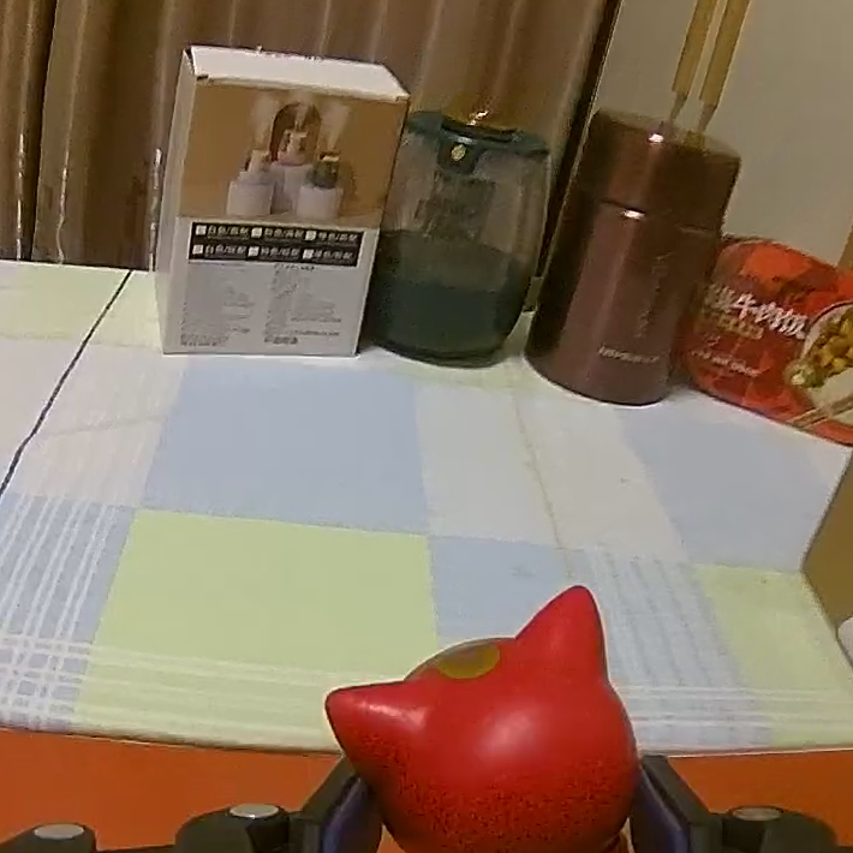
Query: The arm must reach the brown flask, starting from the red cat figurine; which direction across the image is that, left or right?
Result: right
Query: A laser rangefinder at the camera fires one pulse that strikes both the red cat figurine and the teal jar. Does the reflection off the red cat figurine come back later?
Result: no
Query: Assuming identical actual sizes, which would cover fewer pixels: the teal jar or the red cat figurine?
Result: the teal jar
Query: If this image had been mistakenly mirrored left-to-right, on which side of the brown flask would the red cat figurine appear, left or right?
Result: right
